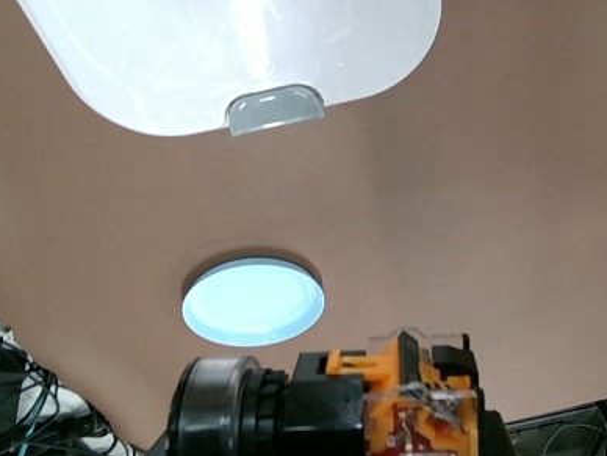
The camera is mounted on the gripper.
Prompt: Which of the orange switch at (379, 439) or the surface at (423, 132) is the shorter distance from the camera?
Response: orange switch at (379, 439)

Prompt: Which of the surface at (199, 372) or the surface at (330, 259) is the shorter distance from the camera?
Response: surface at (199, 372)

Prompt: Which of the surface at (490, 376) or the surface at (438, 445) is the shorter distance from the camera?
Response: surface at (438, 445)

